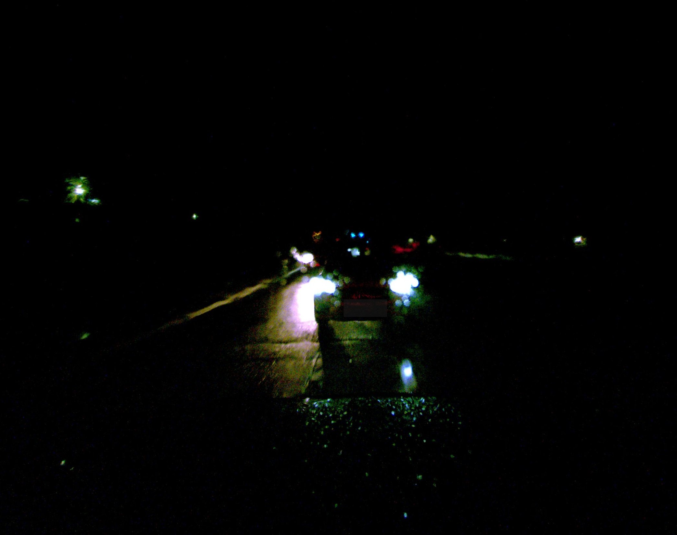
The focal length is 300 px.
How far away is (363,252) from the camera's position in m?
6.98

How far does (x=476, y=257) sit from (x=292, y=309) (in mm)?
17059

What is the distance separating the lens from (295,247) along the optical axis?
67.5 metres

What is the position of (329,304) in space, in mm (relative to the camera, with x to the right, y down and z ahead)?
(-152, 614, 5110)

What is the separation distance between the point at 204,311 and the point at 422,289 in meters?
6.83

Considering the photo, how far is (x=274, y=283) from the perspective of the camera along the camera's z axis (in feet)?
45.0

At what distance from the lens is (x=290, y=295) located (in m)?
10.3

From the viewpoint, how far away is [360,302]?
16.1 ft

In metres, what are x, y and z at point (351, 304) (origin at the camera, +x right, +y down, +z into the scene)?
(0.24, 0.65, 5.30)

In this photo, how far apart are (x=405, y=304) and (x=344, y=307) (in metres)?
1.17

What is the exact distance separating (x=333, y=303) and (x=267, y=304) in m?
4.38

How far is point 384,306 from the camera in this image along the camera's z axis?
206 inches

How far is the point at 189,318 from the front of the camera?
23.6ft

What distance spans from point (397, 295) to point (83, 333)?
6.22 metres

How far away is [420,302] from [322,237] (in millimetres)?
64532

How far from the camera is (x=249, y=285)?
11.8m

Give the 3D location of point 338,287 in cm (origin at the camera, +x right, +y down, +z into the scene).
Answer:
(2, 34, 522)

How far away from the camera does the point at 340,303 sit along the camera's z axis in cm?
504
